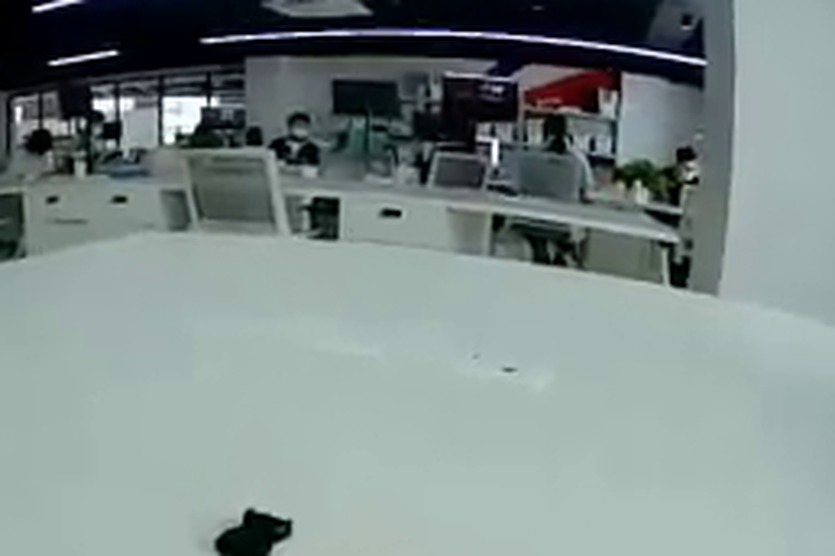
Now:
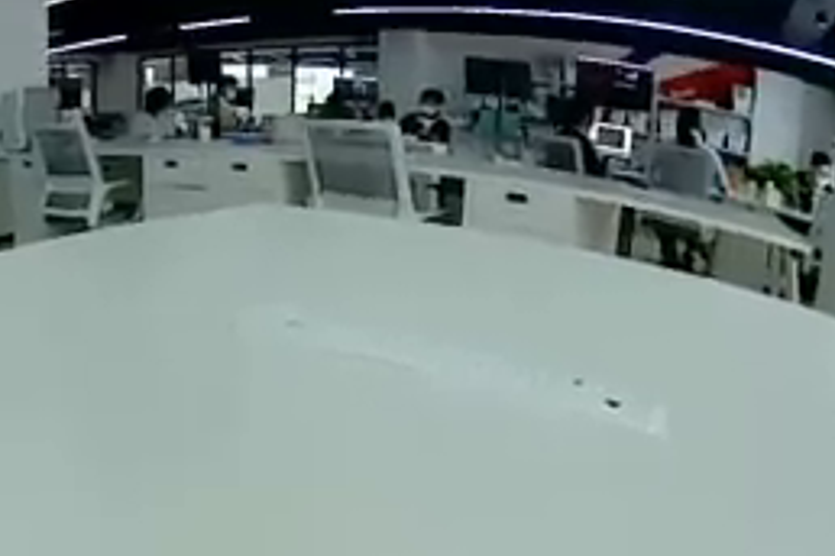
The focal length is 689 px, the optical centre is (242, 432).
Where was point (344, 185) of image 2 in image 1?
[221, 212]
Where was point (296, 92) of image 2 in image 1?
[163, 123]
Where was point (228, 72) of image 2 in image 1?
[97, 107]
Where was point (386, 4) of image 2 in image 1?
[253, 31]
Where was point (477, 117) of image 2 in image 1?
[345, 138]
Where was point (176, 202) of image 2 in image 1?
[58, 237]
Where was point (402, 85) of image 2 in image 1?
[269, 111]
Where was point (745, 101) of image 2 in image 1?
[611, 105]
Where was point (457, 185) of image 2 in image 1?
[331, 205]
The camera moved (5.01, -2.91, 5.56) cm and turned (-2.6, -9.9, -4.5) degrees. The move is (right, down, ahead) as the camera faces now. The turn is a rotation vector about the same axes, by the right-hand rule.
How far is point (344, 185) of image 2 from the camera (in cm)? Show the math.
Same point in image 1: (221, 212)
Lens distortion: too large to triangulate
Depth by eye ≈ 239.1 cm
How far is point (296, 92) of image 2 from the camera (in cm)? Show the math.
Same point in image 1: (163, 123)
Lens distortion: too large to triangulate
Depth by eye ≈ 491.1 cm
